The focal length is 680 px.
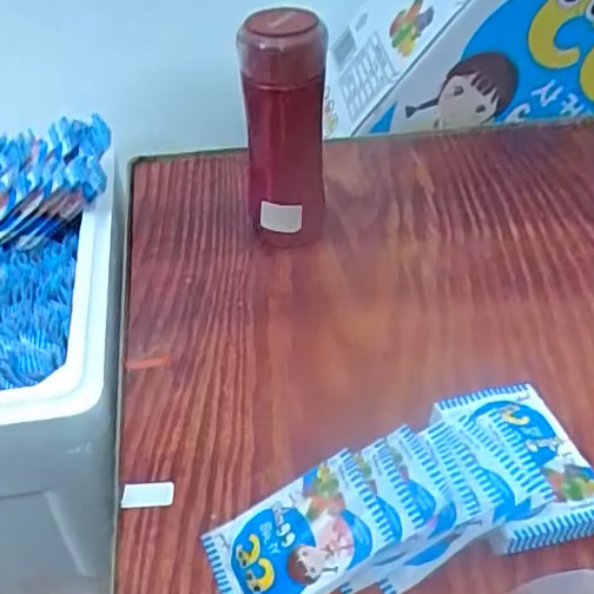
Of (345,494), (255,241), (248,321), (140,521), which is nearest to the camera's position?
(345,494)

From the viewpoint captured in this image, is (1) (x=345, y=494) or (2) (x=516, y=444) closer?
(1) (x=345, y=494)

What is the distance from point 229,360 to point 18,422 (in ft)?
0.509

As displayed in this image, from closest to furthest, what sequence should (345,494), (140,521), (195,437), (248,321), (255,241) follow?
(345,494) < (140,521) < (195,437) < (248,321) < (255,241)

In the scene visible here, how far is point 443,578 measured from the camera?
0.374 metres

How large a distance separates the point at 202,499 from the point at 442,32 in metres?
0.543

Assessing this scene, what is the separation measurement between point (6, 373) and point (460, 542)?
33.9cm

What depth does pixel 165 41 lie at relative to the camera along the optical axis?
0.683 metres

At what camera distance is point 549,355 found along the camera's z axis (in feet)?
1.693

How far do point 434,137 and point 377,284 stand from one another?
24.9cm

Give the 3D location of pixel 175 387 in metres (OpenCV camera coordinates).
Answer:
(-0.089, 0.066, 0.483)

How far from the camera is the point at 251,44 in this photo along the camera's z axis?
0.513 metres

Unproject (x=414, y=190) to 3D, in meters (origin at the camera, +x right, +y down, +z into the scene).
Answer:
(0.114, -0.103, 0.679)

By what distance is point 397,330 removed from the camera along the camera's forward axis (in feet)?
1.763

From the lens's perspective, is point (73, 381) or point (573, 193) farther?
point (573, 193)

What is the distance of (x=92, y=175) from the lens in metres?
0.652

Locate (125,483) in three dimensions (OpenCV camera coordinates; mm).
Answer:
(-111, 121, 424)

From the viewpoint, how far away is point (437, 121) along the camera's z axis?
800mm

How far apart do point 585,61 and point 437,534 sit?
23.78 inches

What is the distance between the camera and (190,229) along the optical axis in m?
0.653

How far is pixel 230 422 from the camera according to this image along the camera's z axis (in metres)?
0.466

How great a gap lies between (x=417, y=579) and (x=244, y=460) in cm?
13.2
